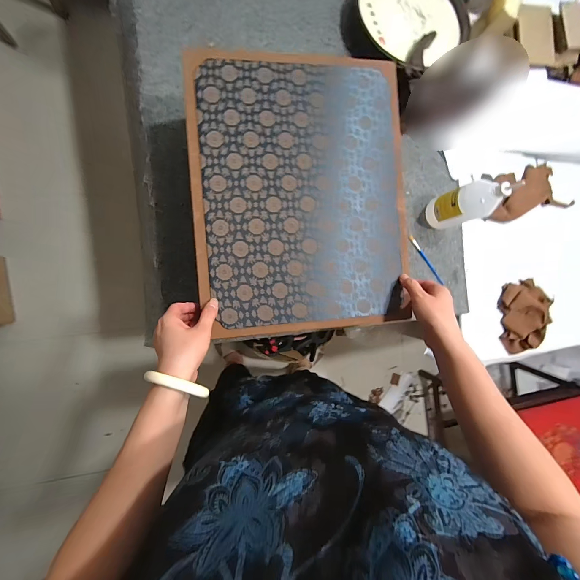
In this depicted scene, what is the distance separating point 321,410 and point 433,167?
0.649 meters

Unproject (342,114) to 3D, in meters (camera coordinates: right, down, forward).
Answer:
(0.087, -0.292, 0.464)

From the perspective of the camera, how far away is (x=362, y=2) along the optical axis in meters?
0.629

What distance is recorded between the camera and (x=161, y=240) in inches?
22.25

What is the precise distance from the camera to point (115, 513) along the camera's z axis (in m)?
0.283

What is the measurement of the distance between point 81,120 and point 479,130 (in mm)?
1572

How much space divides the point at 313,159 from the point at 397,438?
40.5 cm

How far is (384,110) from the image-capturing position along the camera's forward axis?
1.570ft

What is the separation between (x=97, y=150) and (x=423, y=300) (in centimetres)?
154.3

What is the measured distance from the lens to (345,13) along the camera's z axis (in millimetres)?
655

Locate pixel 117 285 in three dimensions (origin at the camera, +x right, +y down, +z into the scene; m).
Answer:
(-0.896, -0.024, 1.448)

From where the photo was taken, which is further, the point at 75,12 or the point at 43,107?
the point at 43,107

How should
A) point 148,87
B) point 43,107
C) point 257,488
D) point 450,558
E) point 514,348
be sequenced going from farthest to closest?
1. point 43,107
2. point 514,348
3. point 148,87
4. point 257,488
5. point 450,558

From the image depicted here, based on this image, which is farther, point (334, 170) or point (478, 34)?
point (478, 34)

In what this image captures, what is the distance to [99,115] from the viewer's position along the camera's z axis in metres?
1.283

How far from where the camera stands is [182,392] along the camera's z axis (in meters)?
0.336

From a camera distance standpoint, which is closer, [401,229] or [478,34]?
[401,229]

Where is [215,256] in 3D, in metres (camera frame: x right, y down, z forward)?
(-0.114, -0.053, 0.430)

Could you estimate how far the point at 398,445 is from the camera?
9.09 inches

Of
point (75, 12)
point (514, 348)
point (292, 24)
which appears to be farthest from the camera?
point (75, 12)

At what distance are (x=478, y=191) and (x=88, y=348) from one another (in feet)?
5.946

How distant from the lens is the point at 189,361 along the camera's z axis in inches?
13.79

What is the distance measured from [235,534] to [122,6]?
93.4 centimetres
